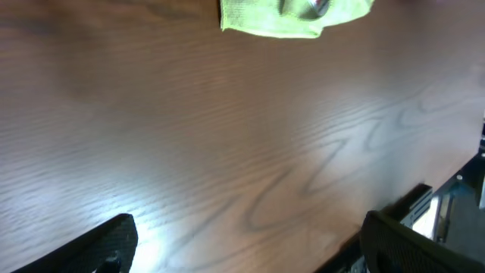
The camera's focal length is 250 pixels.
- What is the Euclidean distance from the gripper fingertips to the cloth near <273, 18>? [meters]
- ~0.203 meters
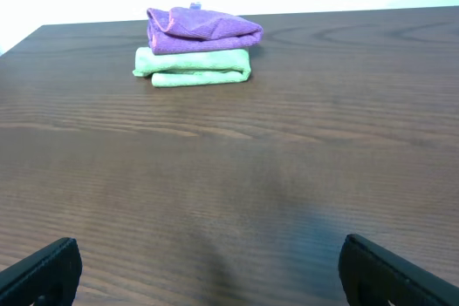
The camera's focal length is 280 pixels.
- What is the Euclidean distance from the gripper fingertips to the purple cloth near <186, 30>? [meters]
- ~0.331 meters
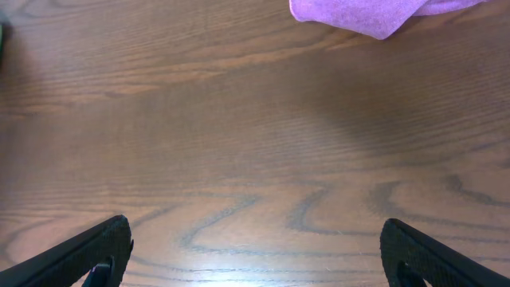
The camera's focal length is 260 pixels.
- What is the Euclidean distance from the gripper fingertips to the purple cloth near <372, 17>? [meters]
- ~0.296 meters
